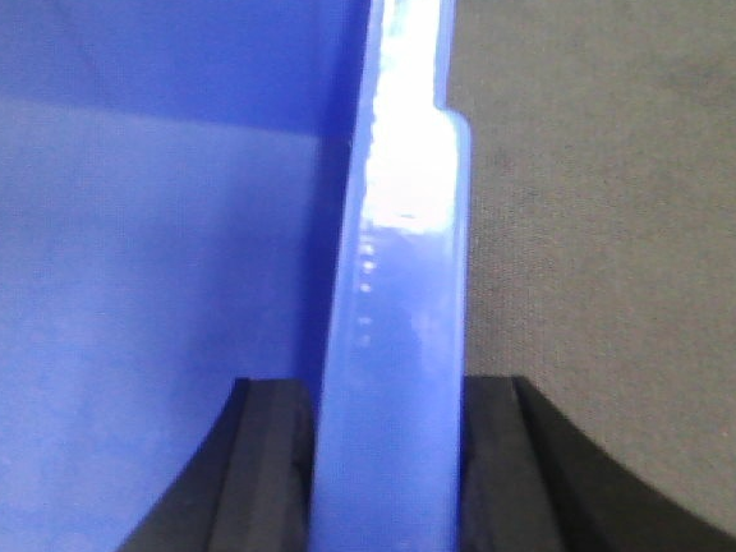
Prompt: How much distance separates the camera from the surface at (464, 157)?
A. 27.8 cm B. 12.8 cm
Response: B

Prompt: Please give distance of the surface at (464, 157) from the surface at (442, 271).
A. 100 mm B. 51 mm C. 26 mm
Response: C

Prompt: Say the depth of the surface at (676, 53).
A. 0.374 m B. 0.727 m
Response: A

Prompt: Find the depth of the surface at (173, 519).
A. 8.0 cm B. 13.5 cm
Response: A

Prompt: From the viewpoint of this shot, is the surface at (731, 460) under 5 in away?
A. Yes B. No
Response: B

